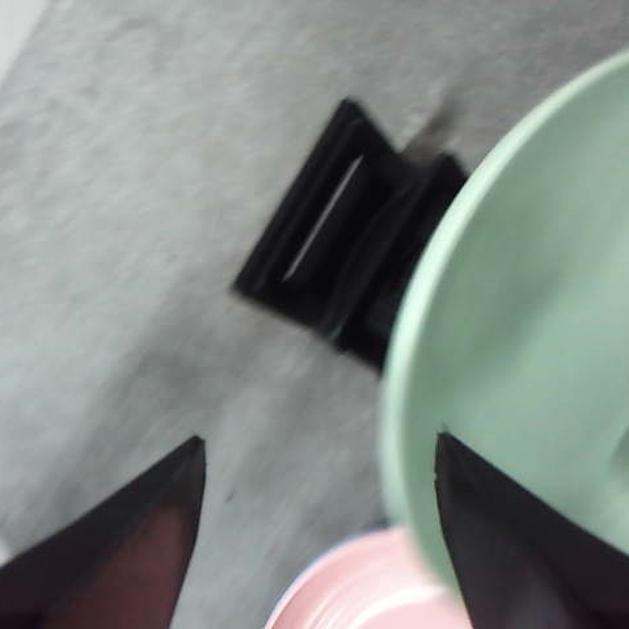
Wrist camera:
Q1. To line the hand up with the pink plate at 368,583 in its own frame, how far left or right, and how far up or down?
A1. Right: 2.5 cm, down: 16.4 cm.

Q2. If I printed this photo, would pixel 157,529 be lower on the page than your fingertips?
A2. Yep.

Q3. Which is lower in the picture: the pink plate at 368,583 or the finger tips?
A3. The pink plate at 368,583.

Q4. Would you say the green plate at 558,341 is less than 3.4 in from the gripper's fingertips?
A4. Nope.

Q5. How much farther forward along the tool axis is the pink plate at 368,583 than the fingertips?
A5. 12.6 cm.

